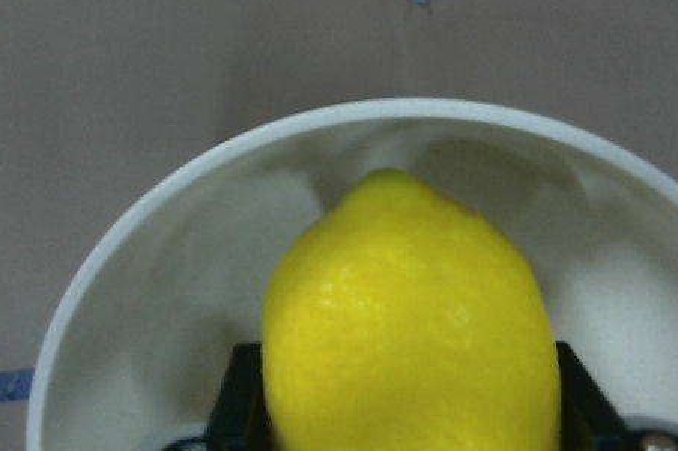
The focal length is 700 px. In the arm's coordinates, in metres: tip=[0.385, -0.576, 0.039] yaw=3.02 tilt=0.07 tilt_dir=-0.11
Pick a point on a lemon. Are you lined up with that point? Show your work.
Lemon: pixel (406, 335)
Going straight down, the gripper lands at: (400, 377)
Error right in the picture ≈ 0.001 m
Error up in the picture ≈ 0.022 m
Picture right, in the arm's axes = (cos(yaw), sin(yaw)) = (cos(3.02), sin(3.02)) = (-0.993, 0.121)
Picture up, in the arm's axes = (-sin(yaw), cos(yaw)) = (-0.121, -0.993)
Move = error right · picture right + error up · picture up = 0.001 · (-0.993, 0.121) + 0.022 · (-0.121, -0.993) = (-0.004, -0.022) m
New position = tip + move = (0.385, -0.576) + (-0.004, -0.022) = (0.381, -0.598) m
Distance to move = √((-0.004)² + (-0.022)²) = 0.022 m
Lined up (within 0.02 m)? 0.022 ≥ 0.02, so no
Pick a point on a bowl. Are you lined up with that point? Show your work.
Bowl: pixel (164, 218)
Going straight down, the gripper lands at: (400, 377)
Error right in the picture ≈ -0.058 m
Error up in the picture ≈ 0.034 m
Picture right, in the arm's axes = (cos(yaw), sin(yaw)) = (cos(3.02), sin(3.02)) = (-0.993, 0.121)
Picture up, in the arm's axes = (-sin(yaw), cos(yaw)) = (-0.121, -0.993)
Move = error right · picture right + error up · picture up = -0.058 · (-0.993, 0.121) + 0.034 · (-0.121, -0.993) = (0.053, -0.041) m
New position = tip + move = (0.385, -0.576) + (0.053, -0.041) = (0.438, -0.617) m
Distance to move = √(0.053² + (-0.041)²) = 0.067 m
Lined up (within 0.02 m)? 0.067 ≥ 0.02, so no
